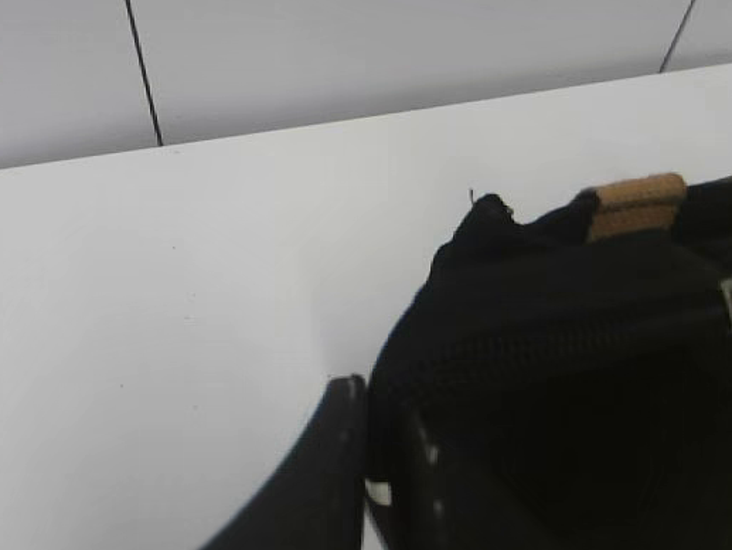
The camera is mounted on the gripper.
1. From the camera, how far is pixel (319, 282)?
About 39.4 centimetres.
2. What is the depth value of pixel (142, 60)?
About 42.2 centimetres.
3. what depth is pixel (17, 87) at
About 41.0 centimetres.
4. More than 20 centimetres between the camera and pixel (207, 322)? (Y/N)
Y.
